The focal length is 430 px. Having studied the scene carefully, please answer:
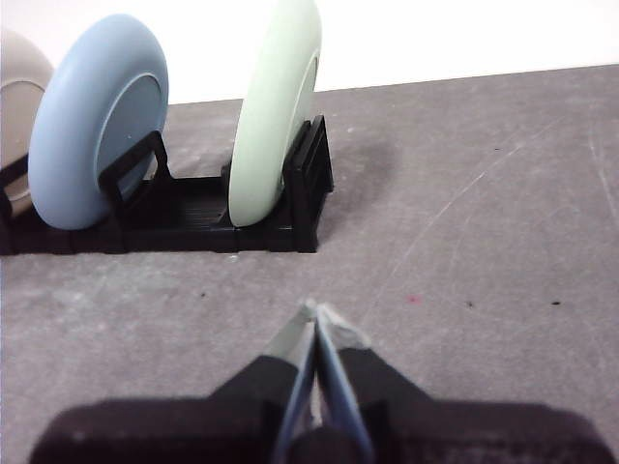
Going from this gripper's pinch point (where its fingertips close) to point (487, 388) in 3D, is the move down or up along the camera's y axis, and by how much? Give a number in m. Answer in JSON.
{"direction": "down", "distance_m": 0.060}

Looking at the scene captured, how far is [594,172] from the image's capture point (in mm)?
405

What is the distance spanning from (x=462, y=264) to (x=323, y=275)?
0.343ft

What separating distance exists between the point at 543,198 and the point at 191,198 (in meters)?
0.344

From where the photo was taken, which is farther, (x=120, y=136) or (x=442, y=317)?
(x=120, y=136)

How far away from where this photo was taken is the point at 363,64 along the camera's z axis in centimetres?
72.2

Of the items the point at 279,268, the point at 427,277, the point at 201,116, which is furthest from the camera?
the point at 201,116

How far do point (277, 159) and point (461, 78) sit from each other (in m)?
0.506

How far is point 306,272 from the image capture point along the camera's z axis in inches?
13.58

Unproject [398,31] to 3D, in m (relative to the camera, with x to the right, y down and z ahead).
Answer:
(0.128, -0.313, 0.687)

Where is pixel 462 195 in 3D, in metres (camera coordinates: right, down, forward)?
(0.135, -0.033, 0.405)

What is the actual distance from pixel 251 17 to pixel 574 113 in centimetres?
50.0

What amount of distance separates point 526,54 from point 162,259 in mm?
619

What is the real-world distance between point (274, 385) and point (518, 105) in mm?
585

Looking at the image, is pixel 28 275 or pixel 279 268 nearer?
pixel 279 268

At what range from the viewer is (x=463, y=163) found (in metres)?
0.457

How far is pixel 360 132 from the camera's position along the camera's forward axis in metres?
0.567

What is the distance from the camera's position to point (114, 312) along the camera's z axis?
333mm

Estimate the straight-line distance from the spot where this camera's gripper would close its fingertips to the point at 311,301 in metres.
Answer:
0.182

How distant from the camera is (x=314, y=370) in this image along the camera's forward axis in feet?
0.394

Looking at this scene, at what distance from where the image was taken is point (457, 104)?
60.1cm

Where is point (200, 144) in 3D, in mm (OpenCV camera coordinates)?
(-164, -122, 616)

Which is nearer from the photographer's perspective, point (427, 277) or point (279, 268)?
point (427, 277)

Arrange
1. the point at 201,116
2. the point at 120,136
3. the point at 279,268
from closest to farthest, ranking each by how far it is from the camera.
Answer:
the point at 279,268
the point at 120,136
the point at 201,116

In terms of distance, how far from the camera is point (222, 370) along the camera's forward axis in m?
0.274

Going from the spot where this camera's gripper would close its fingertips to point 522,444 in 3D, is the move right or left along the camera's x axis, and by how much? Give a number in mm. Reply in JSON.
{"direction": "right", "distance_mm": 25}

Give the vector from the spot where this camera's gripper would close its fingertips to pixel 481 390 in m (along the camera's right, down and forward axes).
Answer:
(0.089, 0.061, 0.104)
